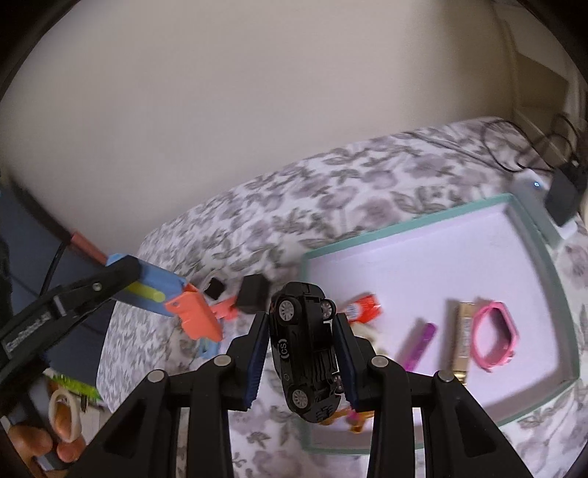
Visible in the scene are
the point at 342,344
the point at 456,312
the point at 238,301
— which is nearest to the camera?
the point at 342,344

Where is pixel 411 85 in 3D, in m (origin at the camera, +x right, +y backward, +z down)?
(0.223, -0.303, -0.340)

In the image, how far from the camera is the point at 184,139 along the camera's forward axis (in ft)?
1.556

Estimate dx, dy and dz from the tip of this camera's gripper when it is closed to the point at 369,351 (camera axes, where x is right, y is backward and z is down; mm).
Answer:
(29, 42, 3)

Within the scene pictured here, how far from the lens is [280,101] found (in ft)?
1.249

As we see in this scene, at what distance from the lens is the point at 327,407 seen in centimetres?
9.9

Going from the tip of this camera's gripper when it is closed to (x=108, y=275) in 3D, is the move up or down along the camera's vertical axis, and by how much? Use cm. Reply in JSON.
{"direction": "up", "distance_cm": 2.6}

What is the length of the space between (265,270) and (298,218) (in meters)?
0.103

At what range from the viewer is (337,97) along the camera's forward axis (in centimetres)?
35.9

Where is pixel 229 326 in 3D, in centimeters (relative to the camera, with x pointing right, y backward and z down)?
(-10.6, -32.6, 10.4)

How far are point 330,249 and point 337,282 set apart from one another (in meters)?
0.041

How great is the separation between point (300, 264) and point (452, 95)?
467 mm

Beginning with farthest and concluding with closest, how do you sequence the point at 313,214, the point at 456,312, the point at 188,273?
the point at 188,273
the point at 313,214
the point at 456,312

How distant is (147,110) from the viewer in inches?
15.54

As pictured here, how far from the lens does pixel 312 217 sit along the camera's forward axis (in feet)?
1.175

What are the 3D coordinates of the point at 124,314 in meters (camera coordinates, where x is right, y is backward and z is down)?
(-0.580, -0.574, 0.185)

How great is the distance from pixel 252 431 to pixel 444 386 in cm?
25.7

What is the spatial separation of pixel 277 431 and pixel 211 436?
0.223 m

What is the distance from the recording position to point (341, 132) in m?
0.414

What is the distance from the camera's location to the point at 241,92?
0.368 m

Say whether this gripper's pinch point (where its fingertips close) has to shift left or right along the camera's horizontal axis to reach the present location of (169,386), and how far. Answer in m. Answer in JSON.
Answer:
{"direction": "left", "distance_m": 0.049}

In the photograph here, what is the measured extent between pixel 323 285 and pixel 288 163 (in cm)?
33.8

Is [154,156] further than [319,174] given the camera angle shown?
Yes

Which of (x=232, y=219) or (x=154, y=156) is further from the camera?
(x=154, y=156)

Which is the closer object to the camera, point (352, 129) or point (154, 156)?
point (352, 129)

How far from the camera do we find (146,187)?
0.642 m

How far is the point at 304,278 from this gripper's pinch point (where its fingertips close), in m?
0.155
